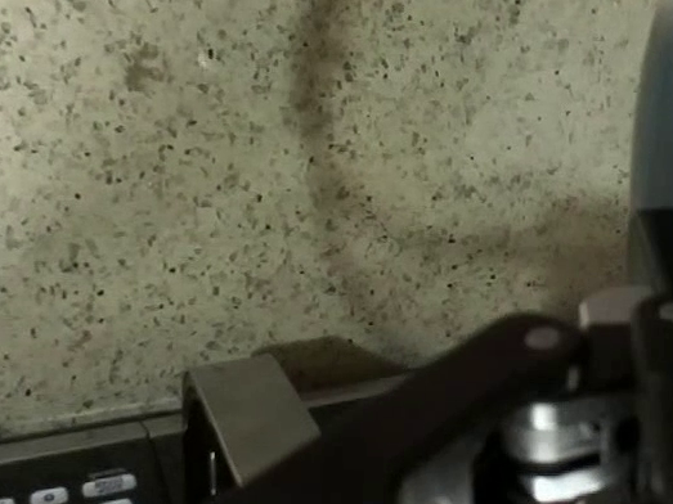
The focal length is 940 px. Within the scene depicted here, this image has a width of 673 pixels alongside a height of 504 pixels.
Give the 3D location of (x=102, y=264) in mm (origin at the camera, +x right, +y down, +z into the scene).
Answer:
(-90, 4, 404)

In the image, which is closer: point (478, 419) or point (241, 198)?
point (478, 419)

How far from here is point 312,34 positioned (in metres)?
0.396

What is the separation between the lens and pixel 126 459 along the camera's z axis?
37.2 cm

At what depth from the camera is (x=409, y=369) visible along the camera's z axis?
0.469 metres

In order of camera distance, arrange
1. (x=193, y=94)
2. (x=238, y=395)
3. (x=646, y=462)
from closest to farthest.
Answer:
(x=646, y=462) → (x=238, y=395) → (x=193, y=94)

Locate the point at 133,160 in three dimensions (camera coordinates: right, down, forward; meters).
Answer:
(-0.077, -0.037, 0.393)

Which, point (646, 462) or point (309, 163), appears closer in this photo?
point (646, 462)

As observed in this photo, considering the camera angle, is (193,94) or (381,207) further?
(381,207)

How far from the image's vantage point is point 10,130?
0.378 metres

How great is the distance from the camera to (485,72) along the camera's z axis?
1.403ft

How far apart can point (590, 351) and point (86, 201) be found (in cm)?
30.1

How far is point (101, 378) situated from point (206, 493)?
93 mm

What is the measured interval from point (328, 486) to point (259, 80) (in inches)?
12.39

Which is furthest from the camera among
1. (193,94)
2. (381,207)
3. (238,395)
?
(381,207)

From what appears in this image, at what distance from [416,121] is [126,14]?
0.128 metres

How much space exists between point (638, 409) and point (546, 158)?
0.371 m

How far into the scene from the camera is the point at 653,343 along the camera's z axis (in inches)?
4.28

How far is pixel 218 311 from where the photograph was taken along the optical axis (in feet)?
1.400

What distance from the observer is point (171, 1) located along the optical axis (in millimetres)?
376

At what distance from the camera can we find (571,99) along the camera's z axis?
448mm

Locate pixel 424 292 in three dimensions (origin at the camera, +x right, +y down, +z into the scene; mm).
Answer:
(42, 19, 456)

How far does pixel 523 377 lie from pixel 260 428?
0.720ft
